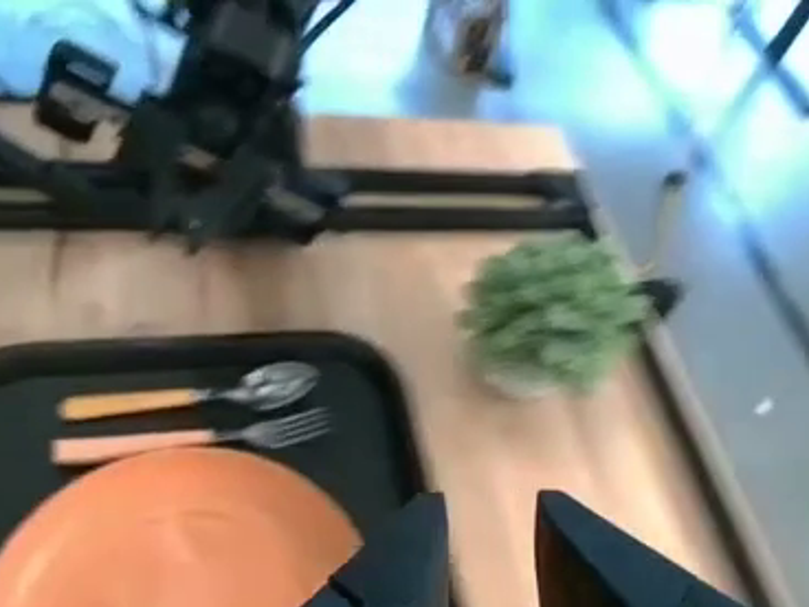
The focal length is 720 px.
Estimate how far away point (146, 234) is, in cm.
66.5
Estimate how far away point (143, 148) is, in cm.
41.9
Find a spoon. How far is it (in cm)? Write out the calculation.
Location: (273, 385)
Opposite edges: (68, 420), (318, 378)
Size in pixels = sqrt((318 - 68)**2 + (420 - 378)**2) = 254 px
Real size ~ 19.5 cm
Depth = focal length * real size / size in pixels = 720 * 19.5 / 254 = 55.3 cm
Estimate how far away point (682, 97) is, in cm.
272.3
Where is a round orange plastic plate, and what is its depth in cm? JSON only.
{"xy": [170, 557], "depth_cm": 50.3}
